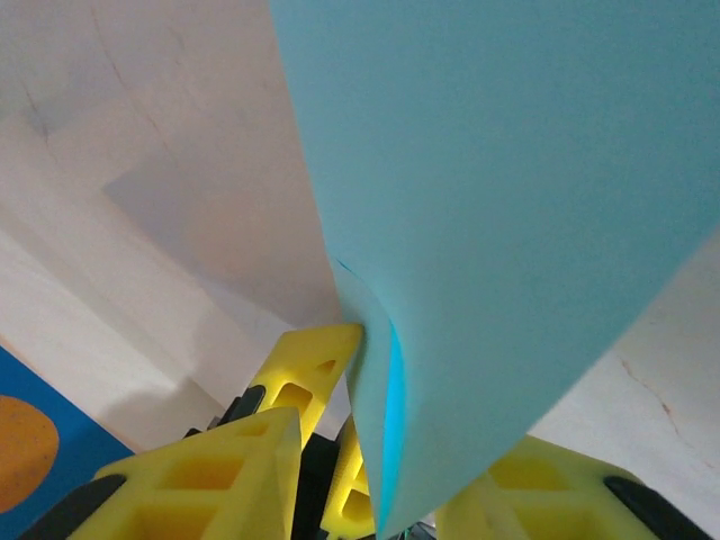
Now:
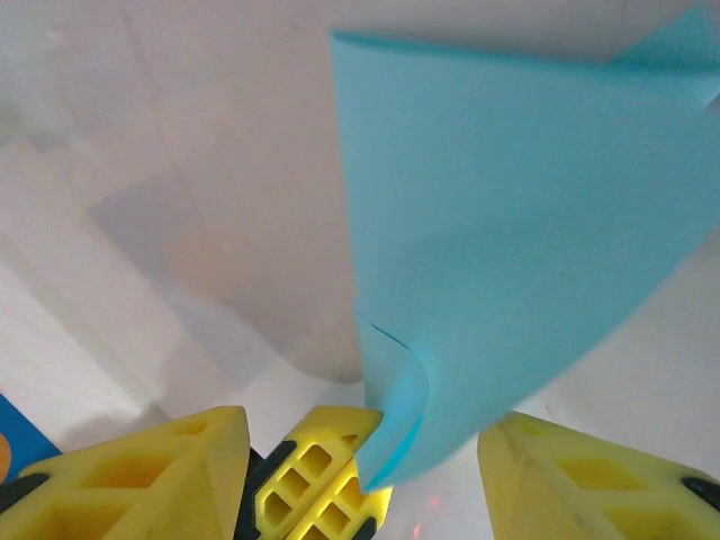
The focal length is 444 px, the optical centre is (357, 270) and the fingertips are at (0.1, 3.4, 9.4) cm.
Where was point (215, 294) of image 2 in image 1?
[230, 272]
